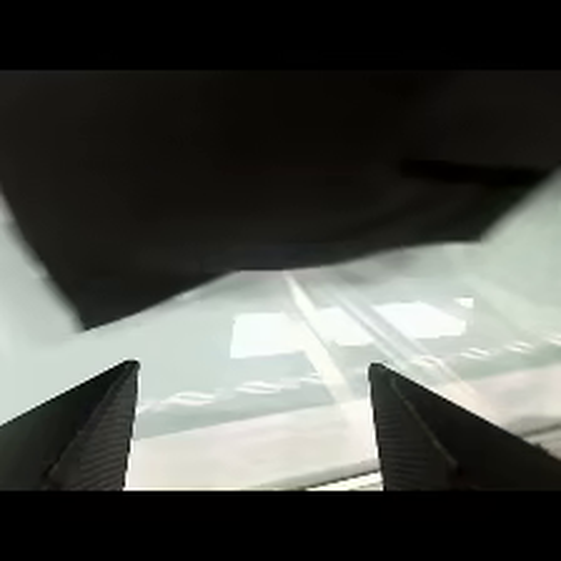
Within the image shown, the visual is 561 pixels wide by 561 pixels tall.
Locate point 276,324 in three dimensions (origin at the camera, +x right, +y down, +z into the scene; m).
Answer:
(0.007, 0.016, 0.290)

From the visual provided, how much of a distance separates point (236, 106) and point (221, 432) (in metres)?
0.164

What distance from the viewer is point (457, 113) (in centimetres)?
27.2

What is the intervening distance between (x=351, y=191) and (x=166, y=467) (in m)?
0.166

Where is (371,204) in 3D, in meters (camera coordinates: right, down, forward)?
(0.051, -0.040, 0.279)

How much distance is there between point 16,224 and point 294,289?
0.413ft

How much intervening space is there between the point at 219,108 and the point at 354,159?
0.220 feet

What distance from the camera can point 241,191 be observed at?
0.251 m

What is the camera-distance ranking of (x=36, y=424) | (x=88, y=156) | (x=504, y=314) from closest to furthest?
(x=36, y=424) → (x=88, y=156) → (x=504, y=314)

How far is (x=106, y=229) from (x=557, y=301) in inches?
10.81

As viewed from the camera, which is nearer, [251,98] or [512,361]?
[251,98]

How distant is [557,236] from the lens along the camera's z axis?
1.107ft

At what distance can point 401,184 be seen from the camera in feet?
0.918

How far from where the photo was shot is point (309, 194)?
0.865 ft

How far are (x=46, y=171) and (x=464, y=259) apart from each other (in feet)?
0.700

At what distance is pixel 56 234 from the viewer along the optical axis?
228mm

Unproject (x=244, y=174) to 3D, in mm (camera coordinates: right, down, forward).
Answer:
(-7, -48, 247)

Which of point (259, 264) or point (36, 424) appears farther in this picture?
point (259, 264)

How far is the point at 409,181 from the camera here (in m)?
0.281

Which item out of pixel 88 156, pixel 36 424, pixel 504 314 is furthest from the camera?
pixel 504 314

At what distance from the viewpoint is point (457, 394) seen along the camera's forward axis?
0.371 m

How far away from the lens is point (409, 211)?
0.949 feet
